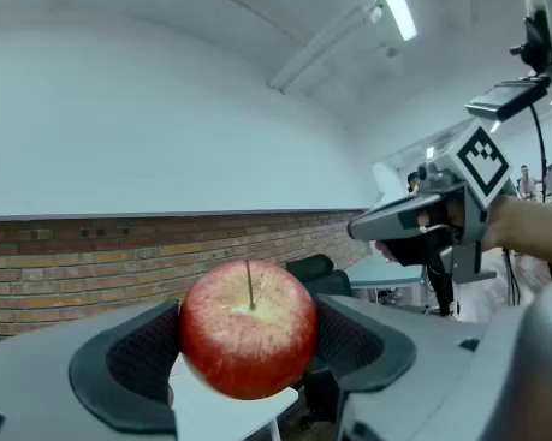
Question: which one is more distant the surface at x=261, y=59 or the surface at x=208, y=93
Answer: the surface at x=261, y=59

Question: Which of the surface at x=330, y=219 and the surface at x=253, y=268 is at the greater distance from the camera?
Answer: the surface at x=330, y=219

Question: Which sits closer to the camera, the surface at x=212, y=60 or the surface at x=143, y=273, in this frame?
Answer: the surface at x=143, y=273

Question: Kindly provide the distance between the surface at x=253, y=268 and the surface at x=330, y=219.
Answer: 198cm

